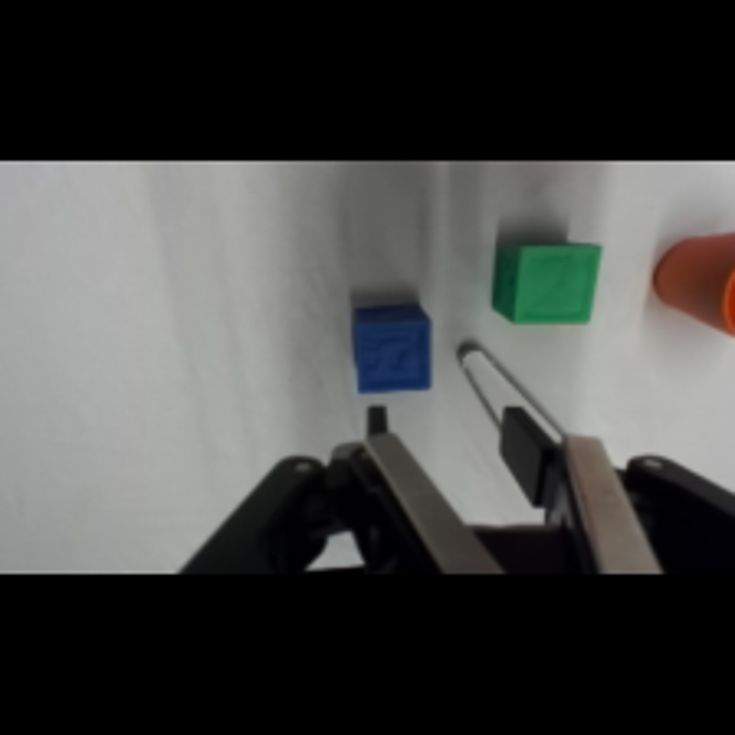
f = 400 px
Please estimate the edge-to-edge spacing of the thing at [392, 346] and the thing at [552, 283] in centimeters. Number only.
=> 6
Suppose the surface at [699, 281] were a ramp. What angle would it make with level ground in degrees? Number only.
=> 82
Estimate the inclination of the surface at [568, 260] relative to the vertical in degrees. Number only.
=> 86
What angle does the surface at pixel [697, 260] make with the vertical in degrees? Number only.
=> 7
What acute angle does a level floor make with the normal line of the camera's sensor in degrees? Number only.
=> 72
